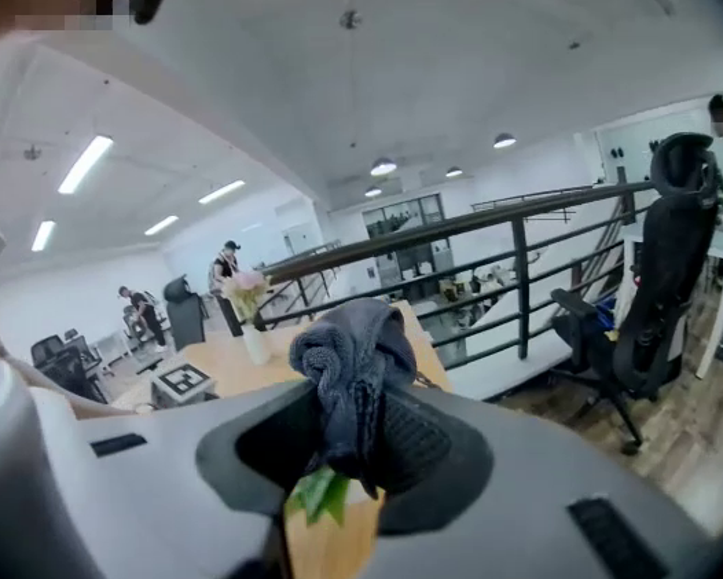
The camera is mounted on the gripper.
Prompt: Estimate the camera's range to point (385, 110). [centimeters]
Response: Around 338.4 centimeters

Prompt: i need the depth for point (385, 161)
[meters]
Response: Around 3.556 meters

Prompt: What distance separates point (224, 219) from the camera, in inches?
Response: Around 186.7 inches

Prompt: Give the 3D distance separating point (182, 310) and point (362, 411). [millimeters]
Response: Around 1695 millimeters

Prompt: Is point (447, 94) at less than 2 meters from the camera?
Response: No

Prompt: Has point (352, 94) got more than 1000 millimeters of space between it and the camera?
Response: Yes

